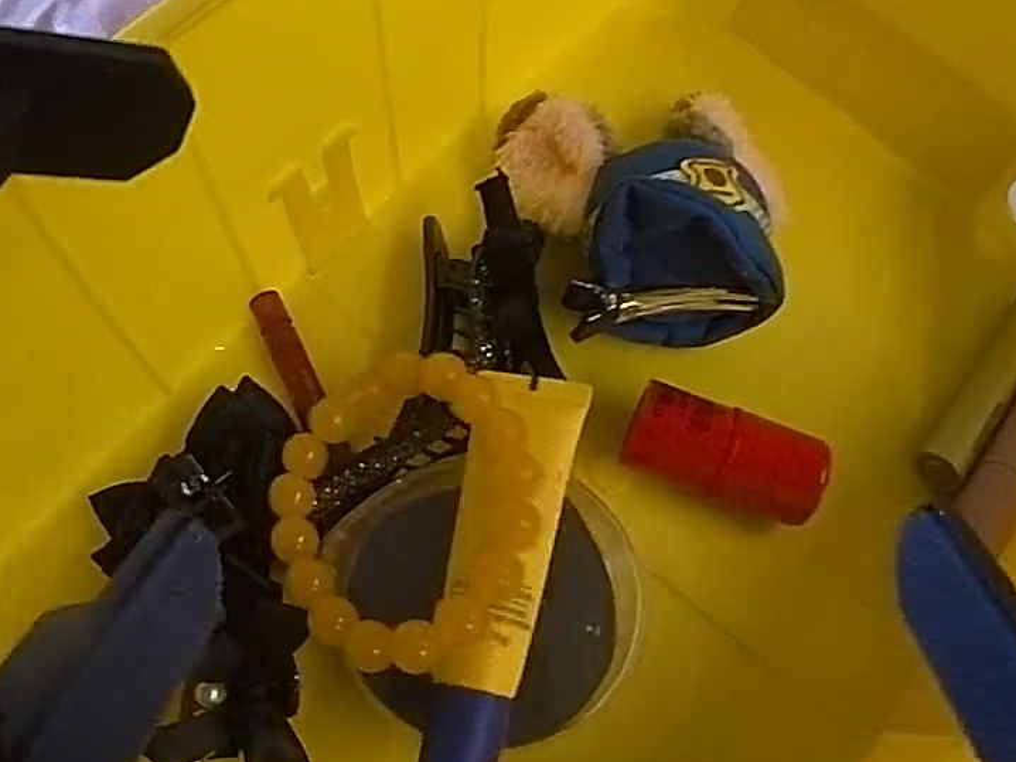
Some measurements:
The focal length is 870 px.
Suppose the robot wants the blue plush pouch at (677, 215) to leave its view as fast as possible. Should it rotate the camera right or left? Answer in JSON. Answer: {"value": "left"}
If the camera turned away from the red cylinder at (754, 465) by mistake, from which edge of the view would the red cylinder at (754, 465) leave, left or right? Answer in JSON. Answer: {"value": "right"}
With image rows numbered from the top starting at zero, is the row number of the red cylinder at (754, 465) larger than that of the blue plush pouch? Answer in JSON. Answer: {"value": "yes"}
